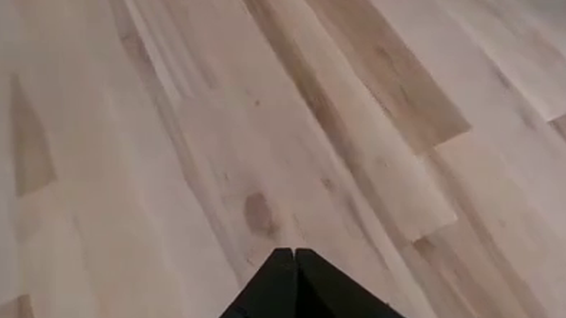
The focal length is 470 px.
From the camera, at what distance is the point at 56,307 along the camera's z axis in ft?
0.90

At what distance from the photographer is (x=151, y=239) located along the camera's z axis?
291mm

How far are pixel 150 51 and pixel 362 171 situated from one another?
19.0 centimetres

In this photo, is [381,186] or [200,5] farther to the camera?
[200,5]

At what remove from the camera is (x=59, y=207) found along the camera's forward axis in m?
0.30

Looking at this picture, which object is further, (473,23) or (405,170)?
(473,23)

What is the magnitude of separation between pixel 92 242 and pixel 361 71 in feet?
0.72

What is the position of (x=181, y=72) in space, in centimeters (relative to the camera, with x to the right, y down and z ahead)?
(-7.7, -6.5, 35.2)

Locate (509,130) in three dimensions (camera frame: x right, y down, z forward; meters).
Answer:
(0.146, -0.018, 0.311)

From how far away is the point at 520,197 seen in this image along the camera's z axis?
0.29 metres

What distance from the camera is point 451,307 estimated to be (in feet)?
0.86

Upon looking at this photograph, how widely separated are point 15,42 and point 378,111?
299 mm

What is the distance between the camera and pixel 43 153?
0.33 m

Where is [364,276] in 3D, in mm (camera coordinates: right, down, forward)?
(47, 69, 272)

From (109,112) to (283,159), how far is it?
0.444 feet

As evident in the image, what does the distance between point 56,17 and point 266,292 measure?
38.9 cm

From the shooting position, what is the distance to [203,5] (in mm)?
383

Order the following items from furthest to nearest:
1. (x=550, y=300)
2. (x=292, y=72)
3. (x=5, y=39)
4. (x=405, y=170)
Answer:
(x=5, y=39)
(x=292, y=72)
(x=405, y=170)
(x=550, y=300)

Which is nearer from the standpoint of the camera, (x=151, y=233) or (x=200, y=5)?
(x=151, y=233)

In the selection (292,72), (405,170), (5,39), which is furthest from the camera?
(5,39)

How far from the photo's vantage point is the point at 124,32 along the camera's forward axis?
375 millimetres

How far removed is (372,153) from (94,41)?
23.9 centimetres

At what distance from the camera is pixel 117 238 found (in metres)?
0.29
